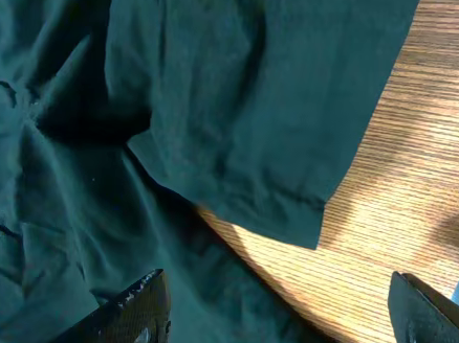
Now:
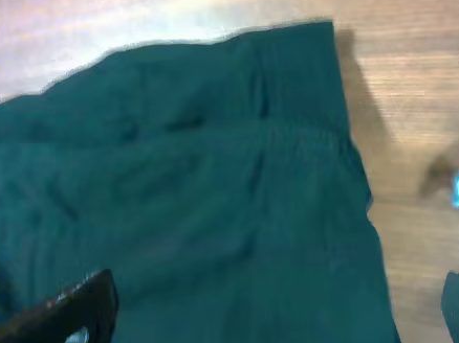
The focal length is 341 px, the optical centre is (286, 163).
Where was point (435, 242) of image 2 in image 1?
hidden
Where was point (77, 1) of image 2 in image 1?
out of view
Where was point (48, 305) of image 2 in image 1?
on the gripper
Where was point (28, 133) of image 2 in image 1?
out of view
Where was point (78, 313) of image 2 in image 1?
on the gripper
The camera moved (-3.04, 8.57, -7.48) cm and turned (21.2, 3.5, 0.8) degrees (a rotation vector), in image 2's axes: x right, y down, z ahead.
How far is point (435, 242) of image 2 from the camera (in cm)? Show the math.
Match in image 1: hidden, so can't triangulate
Depth ≈ 21.2 cm
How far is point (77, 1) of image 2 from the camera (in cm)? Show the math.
Match in image 1: out of view, so can't triangulate
Depth ≈ 34.8 cm
